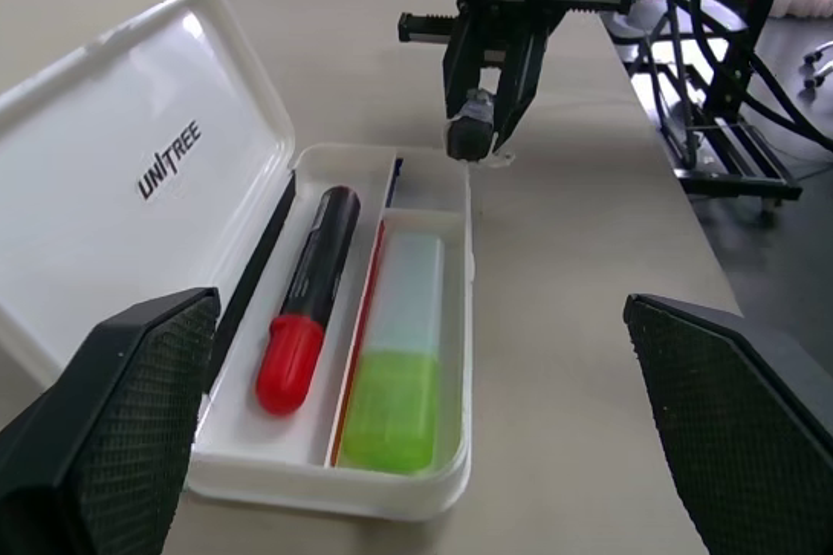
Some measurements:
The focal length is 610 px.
3D distance between the lime-green highlighter @ (392, 410) and the black strip @ (239, 301) (centimeters): 7
